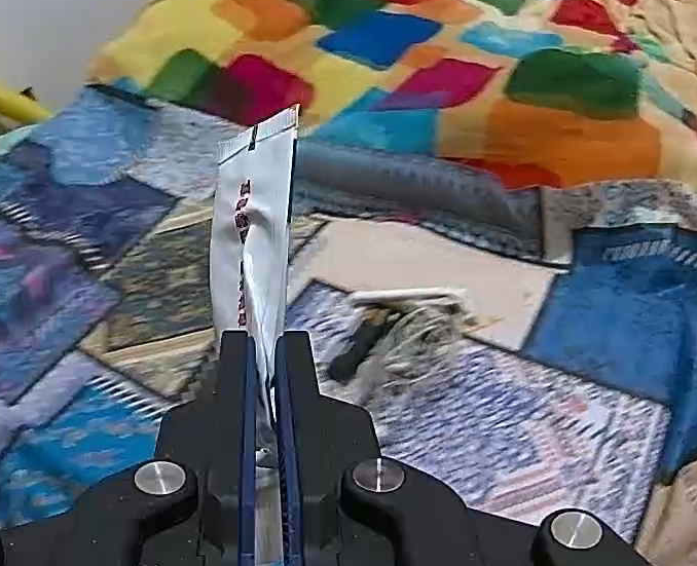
The distance from the camera to the tall white sachet wrapper near (256, 216) is 14.4 cm.
The actual distance between pixel (614, 131) and the tall white sachet wrapper near (256, 216) is close to 55.8 cm.
The camera sees pixel (614, 131) at a depth of 59.8 cm.
Comparing pixel (246, 240) with pixel (602, 128), the object at greater depth is pixel (602, 128).
